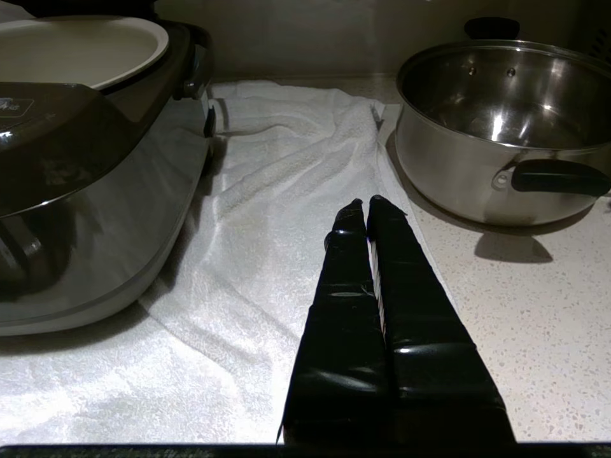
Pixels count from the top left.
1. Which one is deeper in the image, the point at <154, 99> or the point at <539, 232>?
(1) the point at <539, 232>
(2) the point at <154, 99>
(1) the point at <539, 232>
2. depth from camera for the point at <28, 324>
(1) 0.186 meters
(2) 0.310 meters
(2) 0.310 meters
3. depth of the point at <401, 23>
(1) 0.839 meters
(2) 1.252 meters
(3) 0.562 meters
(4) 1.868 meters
(3) 0.562 meters
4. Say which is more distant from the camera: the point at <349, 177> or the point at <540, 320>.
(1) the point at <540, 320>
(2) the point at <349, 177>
(2) the point at <349, 177>
